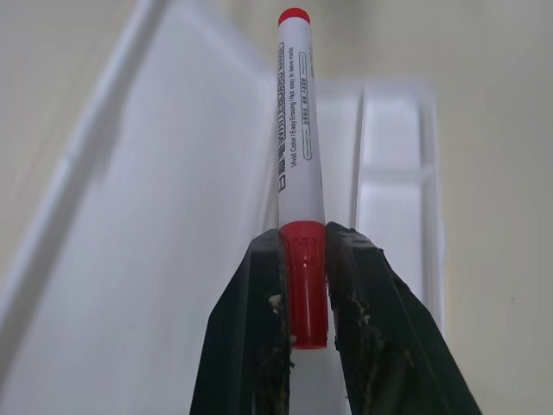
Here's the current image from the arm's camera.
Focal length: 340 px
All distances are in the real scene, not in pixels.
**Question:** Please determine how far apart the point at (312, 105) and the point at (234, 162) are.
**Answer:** approximately 0.067 m

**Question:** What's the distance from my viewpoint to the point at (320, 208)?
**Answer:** approximately 0.101 m

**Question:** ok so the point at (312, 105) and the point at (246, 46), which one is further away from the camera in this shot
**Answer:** the point at (246, 46)

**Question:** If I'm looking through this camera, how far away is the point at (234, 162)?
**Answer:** approximately 0.175 m

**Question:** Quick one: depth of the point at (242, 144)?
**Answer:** approximately 0.181 m

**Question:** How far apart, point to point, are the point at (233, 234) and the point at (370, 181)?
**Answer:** approximately 0.081 m

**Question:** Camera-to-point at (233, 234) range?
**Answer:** approximately 0.170 m

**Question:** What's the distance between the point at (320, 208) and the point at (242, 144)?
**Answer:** approximately 0.092 m

